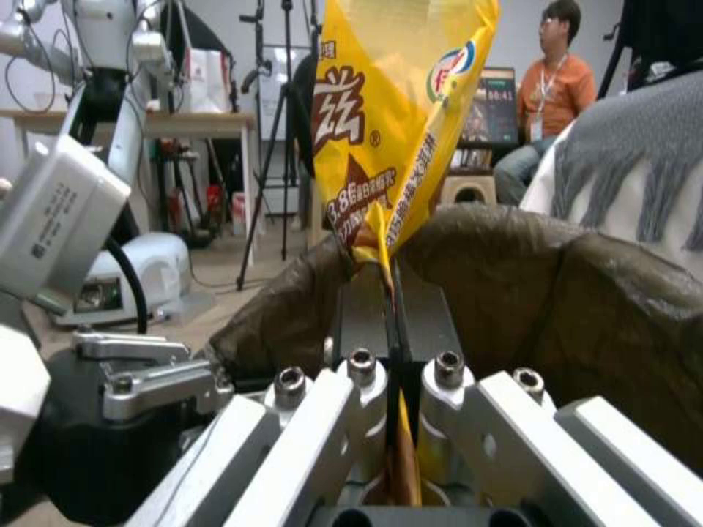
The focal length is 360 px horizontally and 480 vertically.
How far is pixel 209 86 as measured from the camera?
1.979m

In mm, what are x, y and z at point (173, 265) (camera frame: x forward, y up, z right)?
(1410, -3, -708)

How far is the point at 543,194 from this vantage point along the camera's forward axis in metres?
0.598

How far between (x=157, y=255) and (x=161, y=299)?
0.135 m

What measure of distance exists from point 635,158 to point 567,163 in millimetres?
106

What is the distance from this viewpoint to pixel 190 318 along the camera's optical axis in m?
1.373

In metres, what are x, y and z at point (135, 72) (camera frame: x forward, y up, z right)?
(1.431, 0.583, -0.875)

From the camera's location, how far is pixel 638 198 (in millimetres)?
450

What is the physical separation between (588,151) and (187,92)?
1.977 meters

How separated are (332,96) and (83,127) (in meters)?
1.717

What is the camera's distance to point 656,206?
425 millimetres

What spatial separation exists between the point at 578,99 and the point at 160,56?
1974 millimetres

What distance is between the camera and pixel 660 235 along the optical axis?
42.1cm

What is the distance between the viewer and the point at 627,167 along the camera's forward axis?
0.468 meters

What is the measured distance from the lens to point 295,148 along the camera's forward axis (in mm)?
2068

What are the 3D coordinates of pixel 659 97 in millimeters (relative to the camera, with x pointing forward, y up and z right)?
(448, 158, 389)

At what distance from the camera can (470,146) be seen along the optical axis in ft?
6.004
